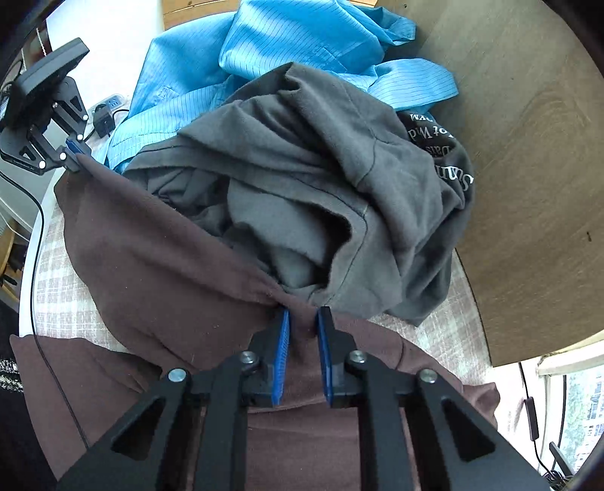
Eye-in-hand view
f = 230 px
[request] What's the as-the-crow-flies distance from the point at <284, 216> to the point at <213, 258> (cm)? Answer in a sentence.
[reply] The real-world distance between the point at <284, 216> and the point at <213, 258> is approximately 4.4 cm.
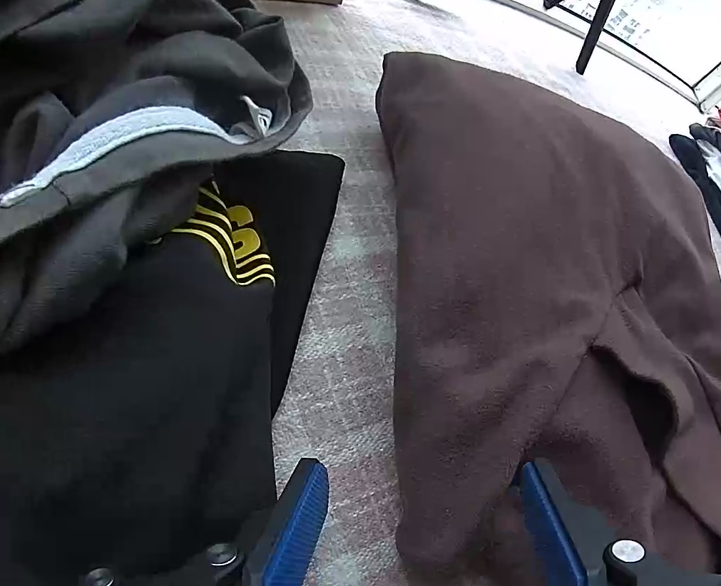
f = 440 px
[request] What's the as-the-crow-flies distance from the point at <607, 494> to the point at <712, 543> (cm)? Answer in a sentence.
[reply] The real-world distance between the point at <607, 494> and the point at <712, 543> is approximately 8.2 cm.
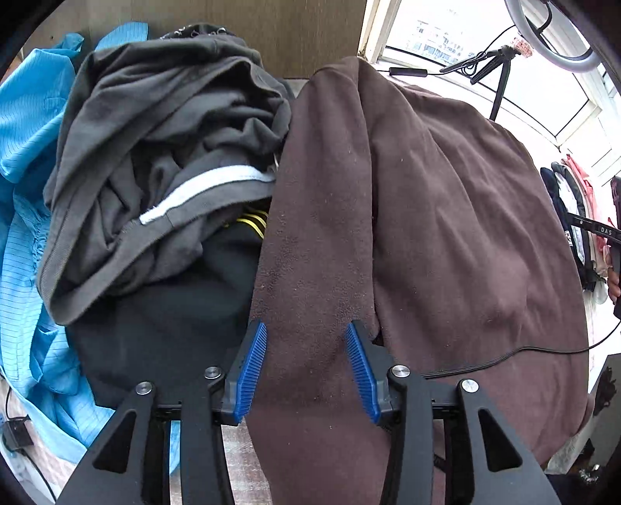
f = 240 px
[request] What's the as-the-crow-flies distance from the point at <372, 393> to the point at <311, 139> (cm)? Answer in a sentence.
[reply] The real-world distance between the point at <372, 393> and the point at <311, 139> is approximately 13.5 cm.
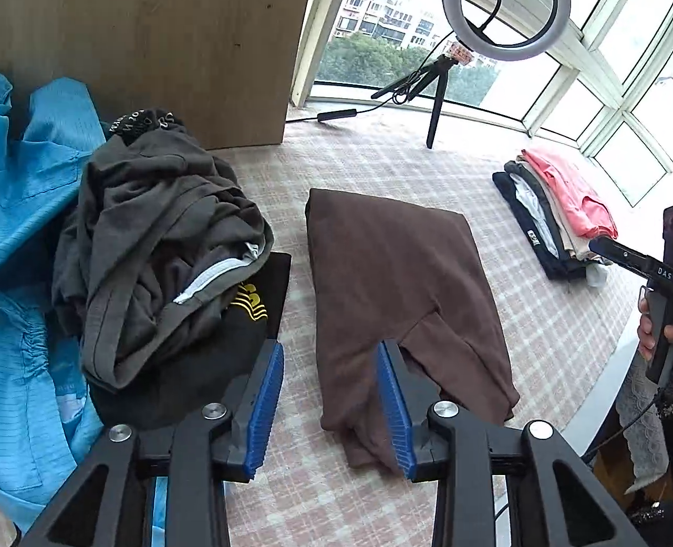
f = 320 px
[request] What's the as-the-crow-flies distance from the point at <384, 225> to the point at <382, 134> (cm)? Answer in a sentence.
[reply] The real-world distance between the point at <384, 225> and the point at <382, 134> is approximately 30.8 cm.
